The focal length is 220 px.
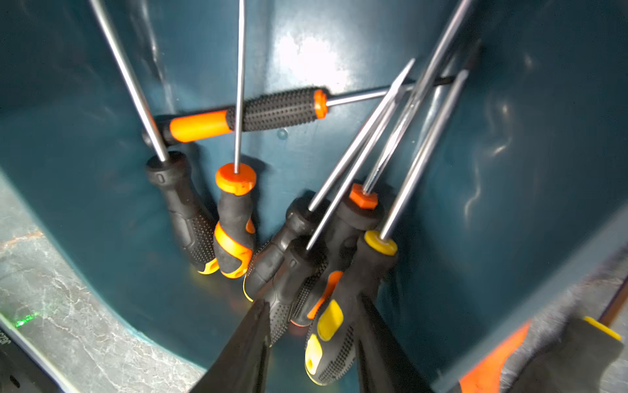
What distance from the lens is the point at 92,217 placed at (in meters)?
0.094

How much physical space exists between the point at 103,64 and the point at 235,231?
8.5 cm

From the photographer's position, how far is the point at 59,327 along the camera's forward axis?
0.705 feet

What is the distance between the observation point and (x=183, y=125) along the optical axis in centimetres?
10.1

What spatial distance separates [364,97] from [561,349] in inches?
7.44

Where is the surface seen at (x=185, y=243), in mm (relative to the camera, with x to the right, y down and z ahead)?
(-72, 29, 129)

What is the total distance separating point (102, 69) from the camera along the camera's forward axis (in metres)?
0.082

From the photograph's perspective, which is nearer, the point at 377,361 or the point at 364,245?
the point at 377,361

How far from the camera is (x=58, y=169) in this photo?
7.8 centimetres

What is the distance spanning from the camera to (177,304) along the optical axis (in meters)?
0.135

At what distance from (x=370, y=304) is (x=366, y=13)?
0.104 m

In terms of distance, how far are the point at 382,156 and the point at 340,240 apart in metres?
0.045

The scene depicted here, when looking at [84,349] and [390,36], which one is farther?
[84,349]

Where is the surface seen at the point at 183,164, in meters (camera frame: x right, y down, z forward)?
(-0.062, -0.012, 0.109)

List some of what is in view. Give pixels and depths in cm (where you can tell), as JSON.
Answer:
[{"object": "black dotted handle", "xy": [286, 306], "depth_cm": 12.0}, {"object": "box", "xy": [510, 169]}, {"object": "black-and-yellow handle", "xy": [342, 306], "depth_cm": 10.4}]

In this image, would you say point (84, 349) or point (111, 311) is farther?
point (84, 349)

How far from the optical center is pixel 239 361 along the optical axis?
0.219 ft

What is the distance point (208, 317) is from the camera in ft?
0.459
